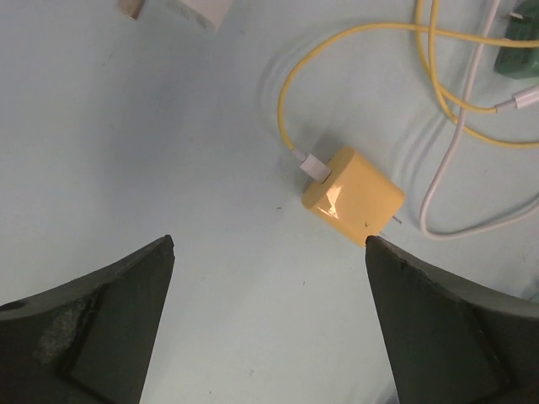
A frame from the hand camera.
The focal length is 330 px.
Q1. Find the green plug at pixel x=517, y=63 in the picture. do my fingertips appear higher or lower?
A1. In the picture, the fingertips appear lower than the green plug at pixel x=517, y=63.

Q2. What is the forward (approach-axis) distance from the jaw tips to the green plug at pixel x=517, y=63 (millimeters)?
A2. Looks like 98 millimeters.

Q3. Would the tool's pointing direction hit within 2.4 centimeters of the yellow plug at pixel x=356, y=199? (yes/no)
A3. No.

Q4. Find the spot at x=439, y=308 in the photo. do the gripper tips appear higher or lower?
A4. In the photo, the gripper tips appear higher than the spot at x=439, y=308.

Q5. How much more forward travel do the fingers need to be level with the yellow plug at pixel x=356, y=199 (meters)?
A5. That'd be 0.035 meters.

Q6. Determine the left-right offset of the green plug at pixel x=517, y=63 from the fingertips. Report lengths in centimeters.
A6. Looks like 14.2 centimeters to the right.

